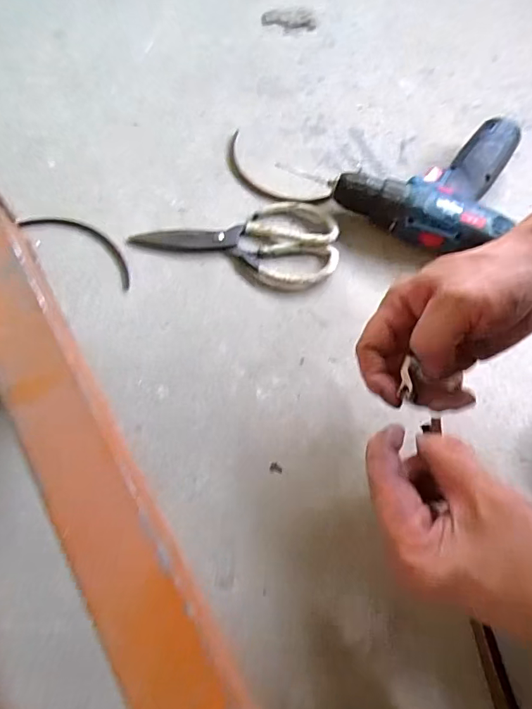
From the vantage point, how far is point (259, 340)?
1.426 ft

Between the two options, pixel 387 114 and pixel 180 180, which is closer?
pixel 180 180

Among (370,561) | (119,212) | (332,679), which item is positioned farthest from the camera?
(119,212)

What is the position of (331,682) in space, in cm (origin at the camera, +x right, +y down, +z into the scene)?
(4.6, 23.0, 32.9)

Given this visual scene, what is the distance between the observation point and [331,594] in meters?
0.35

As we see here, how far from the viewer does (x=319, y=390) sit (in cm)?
41.6

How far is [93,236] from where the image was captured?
1.526 ft

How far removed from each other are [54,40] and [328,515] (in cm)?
63.9

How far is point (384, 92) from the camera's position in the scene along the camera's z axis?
57.1 centimetres

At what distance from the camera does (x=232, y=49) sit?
59.1cm

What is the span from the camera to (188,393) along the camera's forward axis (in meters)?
0.41

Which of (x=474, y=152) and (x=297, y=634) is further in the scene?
(x=474, y=152)

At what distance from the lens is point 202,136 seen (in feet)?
1.74

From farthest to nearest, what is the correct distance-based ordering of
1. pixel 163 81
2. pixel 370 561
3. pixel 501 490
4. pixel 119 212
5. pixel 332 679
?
pixel 163 81 → pixel 119 212 → pixel 370 561 → pixel 332 679 → pixel 501 490

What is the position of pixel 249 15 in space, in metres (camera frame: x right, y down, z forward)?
(-0.022, -0.447, 0.617)

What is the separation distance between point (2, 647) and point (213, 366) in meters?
0.26

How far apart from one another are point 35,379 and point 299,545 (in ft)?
0.80

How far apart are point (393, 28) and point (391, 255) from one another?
14.26 inches

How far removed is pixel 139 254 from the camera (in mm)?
458

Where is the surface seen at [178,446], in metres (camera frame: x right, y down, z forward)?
(-0.073, 0.076, 0.388)

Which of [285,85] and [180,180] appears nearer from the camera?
[180,180]

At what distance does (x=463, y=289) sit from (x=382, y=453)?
10.9cm

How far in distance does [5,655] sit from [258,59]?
2.163ft
